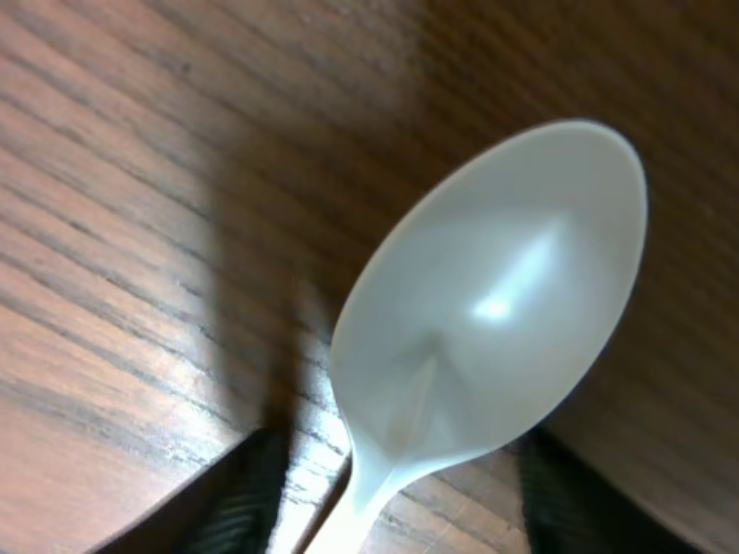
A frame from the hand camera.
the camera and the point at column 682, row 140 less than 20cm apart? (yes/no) yes
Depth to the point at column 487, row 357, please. about 7.9cm
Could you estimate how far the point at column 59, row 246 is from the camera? about 8.5cm
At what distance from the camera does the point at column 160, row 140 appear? about 7.8cm
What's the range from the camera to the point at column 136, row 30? about 7.3cm
